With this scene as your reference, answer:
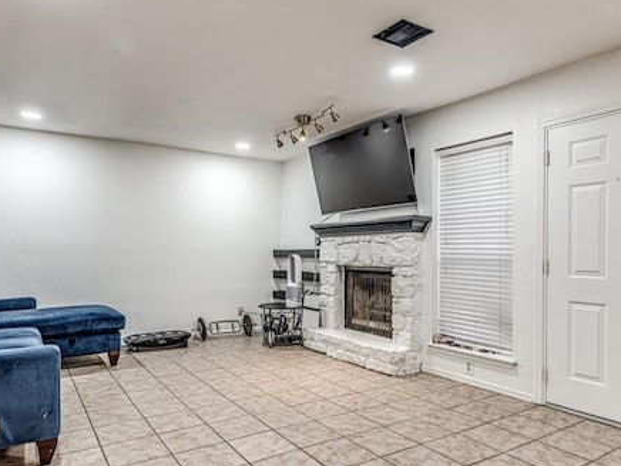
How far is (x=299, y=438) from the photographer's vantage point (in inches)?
108

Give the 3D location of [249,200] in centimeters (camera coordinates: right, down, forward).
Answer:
(-87, -45, 665)

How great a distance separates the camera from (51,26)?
9.34 feet

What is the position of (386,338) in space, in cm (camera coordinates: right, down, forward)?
(80, 111, 480)

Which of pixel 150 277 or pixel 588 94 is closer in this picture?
pixel 588 94

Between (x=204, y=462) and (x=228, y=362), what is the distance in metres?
2.32

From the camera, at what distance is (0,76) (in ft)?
11.9

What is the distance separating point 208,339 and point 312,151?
2.74 metres

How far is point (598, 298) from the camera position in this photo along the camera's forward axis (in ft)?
10.3

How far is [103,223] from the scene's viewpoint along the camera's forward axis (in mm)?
5516

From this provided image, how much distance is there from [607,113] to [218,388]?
3.50m

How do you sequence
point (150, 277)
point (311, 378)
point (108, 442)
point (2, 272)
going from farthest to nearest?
1. point (150, 277)
2. point (2, 272)
3. point (311, 378)
4. point (108, 442)

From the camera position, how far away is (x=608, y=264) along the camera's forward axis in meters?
3.10

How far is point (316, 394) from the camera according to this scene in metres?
3.66

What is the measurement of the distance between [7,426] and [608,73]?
4.14 metres

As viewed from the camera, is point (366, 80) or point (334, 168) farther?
point (334, 168)

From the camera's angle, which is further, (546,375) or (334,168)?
(334,168)

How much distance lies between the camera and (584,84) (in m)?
3.30

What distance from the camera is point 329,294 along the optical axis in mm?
5445

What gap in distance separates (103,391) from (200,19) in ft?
9.61

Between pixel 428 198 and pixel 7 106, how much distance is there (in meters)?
4.02

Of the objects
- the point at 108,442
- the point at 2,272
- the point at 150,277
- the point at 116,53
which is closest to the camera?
the point at 108,442

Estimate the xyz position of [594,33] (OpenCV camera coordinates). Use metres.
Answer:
(1.71, -1.19, 2.92)
